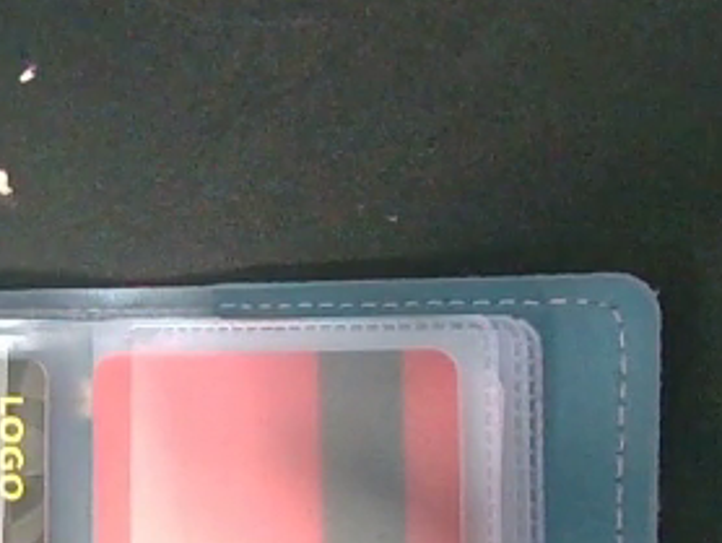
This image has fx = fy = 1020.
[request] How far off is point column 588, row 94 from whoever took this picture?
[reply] Approximately 13.1 cm.
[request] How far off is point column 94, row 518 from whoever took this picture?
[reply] Approximately 13.6 cm.
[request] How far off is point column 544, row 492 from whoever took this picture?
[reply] Approximately 12.0 cm.
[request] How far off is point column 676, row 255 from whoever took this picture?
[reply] Approximately 12.6 cm.
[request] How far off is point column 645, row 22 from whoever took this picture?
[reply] Approximately 13.0 cm.
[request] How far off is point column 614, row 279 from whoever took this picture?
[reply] Approximately 12.4 cm.
